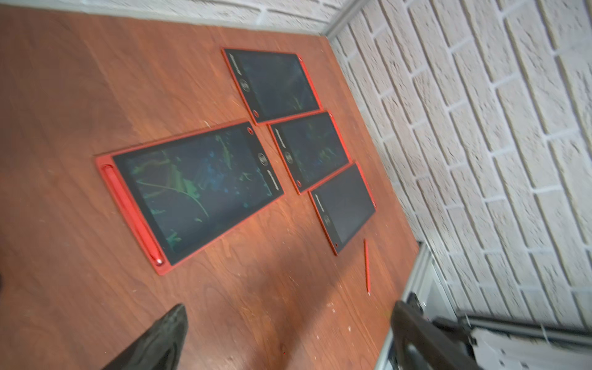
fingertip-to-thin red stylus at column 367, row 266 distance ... 438 millimeters
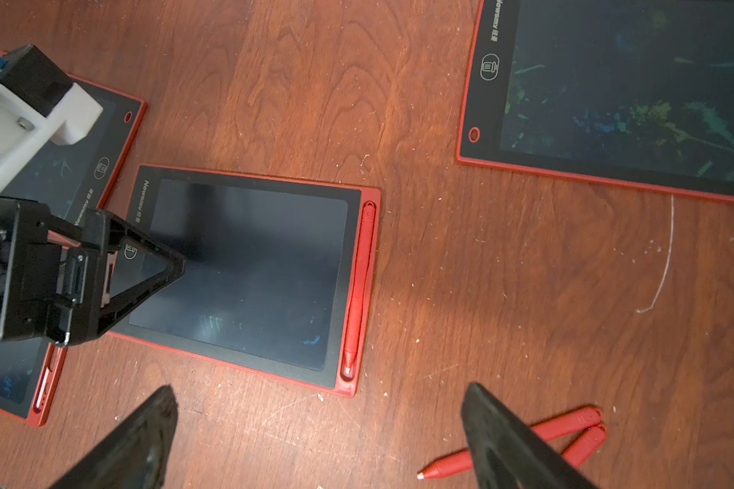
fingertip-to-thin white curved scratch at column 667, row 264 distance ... 242 millimeters
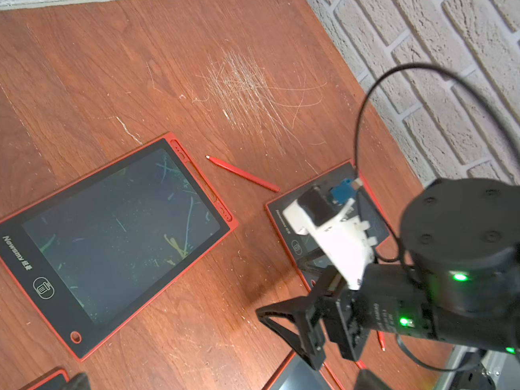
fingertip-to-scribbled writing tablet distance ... 227 millimeters
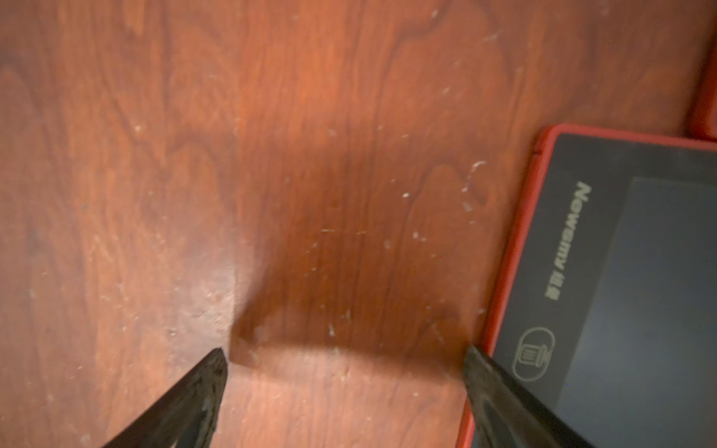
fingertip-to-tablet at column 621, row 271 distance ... 99 millimeters
